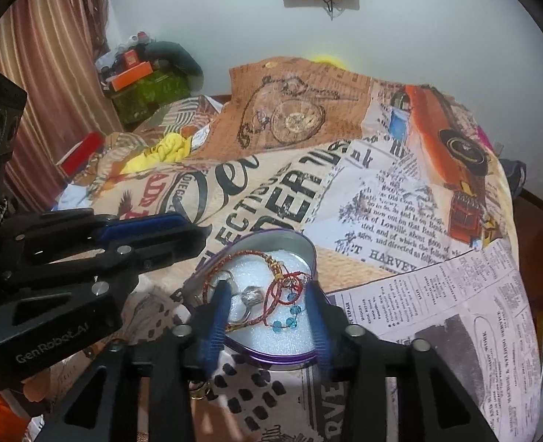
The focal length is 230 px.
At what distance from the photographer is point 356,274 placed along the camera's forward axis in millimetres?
179

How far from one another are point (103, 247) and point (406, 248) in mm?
239

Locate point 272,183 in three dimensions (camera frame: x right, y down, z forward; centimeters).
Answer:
(0.2, -4.3, 25.5)

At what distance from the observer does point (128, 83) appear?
1.051 m

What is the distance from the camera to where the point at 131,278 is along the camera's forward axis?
0.077m

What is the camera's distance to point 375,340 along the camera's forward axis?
0.225 feet

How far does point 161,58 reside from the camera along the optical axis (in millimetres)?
1099

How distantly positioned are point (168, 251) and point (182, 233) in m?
0.014

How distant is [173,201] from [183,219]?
15.3 cm

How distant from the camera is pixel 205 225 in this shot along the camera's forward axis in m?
0.234

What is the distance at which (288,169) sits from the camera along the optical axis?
0.888 feet

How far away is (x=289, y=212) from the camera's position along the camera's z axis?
0.783ft

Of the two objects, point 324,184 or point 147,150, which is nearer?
point 324,184

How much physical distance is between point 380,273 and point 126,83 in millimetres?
1628

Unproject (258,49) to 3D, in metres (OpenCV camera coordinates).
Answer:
(-0.071, -1.079, 1.137)

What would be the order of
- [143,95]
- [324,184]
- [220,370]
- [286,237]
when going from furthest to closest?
[143,95] > [324,184] > [286,237] > [220,370]

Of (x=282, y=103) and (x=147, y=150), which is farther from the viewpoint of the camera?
(x=147, y=150)

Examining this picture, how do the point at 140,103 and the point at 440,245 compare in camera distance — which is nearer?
the point at 440,245

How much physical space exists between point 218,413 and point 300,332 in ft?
0.252

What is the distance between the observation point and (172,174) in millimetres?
298

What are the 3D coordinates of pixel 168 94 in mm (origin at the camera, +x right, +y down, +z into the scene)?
(-724, -912, 1317)

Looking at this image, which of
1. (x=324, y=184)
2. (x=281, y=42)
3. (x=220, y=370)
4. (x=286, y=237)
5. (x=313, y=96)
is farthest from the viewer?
(x=281, y=42)

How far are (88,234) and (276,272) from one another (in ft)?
0.425
